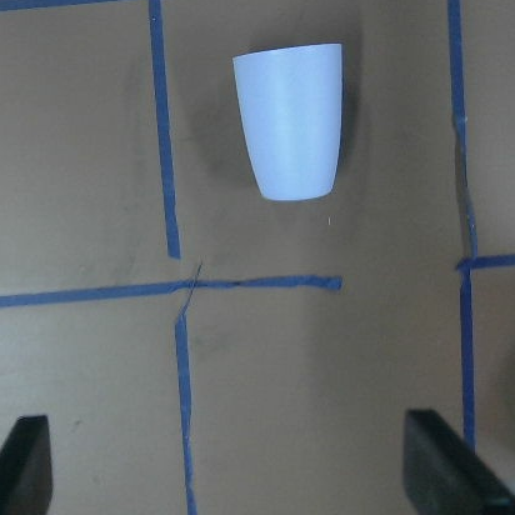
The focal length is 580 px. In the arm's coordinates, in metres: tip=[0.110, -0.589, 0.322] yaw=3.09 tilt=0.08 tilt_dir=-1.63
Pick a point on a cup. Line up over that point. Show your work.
Cup: at (286, 86)
Spot straight below the gripper: (198, 277)
Gap right in the image ≈ 0.064 m
Gap up in the image ≈ 0.141 m
Image right, in the arm's axes = (cos(yaw), sin(yaw)) = (cos(3.09), sin(3.09)) = (-0.999, 0.052)
Image up, in the arm's axes = (-sin(yaw), cos(yaw)) = (-0.052, -0.999)
Move = gap right × image right + gap up × image up = 0.064 × (-0.999, 0.052) + 0.141 × (-0.052, -0.999) = (-0.071, -0.138) m
New position = tip + move = (0.110, -0.589) + (-0.071, -0.138) = (0.039, -0.727) m
Length of the move = √((-0.071)² + (-0.138)²) = 0.155 m
Lined up before the move (within 0.02 m)? 0.155 ≥ 0.02, so no
